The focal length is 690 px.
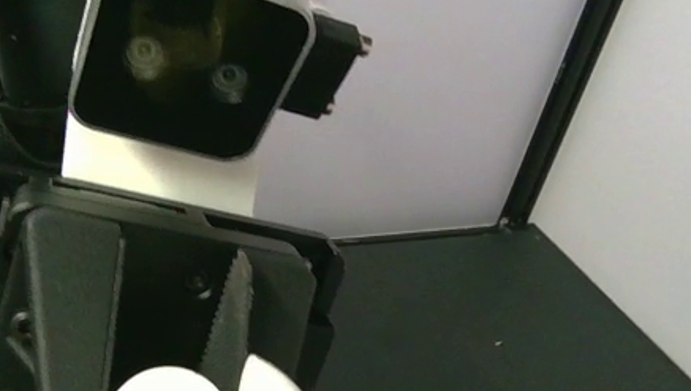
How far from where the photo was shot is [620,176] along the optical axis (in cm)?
87.7

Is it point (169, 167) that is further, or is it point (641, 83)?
point (641, 83)

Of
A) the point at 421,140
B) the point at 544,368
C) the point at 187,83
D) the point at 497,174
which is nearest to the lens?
the point at 187,83

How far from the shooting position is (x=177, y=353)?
0.152 m

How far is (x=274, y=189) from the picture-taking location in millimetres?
840

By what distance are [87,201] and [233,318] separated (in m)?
0.040

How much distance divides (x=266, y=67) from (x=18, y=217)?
0.195ft

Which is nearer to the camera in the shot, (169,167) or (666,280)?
(169,167)

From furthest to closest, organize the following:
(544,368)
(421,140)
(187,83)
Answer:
1. (421,140)
2. (544,368)
3. (187,83)

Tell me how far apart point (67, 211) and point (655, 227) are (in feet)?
2.672

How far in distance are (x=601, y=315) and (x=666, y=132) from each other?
0.225 m

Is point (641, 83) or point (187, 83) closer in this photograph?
point (187, 83)

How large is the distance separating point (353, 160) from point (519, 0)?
0.270 m

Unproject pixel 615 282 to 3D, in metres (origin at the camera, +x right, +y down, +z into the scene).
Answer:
(0.332, 0.109, 0.886)

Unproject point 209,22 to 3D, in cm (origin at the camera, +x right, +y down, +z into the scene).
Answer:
(-2.8, -3.5, 13.7)

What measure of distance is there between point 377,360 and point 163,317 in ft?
1.888

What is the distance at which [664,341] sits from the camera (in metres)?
0.825

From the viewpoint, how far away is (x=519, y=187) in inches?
39.96

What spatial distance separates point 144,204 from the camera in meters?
0.149

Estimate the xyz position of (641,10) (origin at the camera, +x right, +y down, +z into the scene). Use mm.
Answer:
(339, -214, 847)

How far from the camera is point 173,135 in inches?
5.97

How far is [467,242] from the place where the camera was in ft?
3.045

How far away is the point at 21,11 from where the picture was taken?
0.195 m
